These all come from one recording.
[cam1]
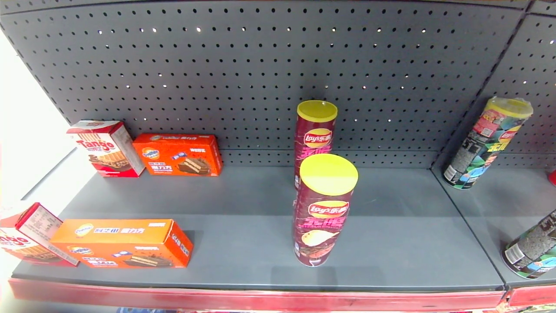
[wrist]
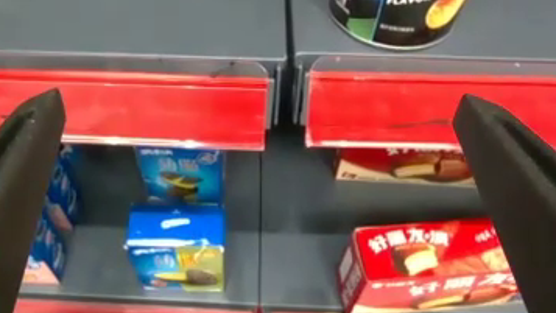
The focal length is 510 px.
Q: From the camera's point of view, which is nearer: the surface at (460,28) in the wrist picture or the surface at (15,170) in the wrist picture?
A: The surface at (15,170) in the wrist picture.
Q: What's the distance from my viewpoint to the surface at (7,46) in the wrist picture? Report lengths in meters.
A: 0.253 meters.
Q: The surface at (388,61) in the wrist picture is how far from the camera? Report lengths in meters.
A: 0.276 meters.
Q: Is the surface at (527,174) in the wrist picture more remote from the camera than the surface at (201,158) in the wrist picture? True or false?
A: False.
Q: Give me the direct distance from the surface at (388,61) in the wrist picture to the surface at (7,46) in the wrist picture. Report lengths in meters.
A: 0.203 meters.
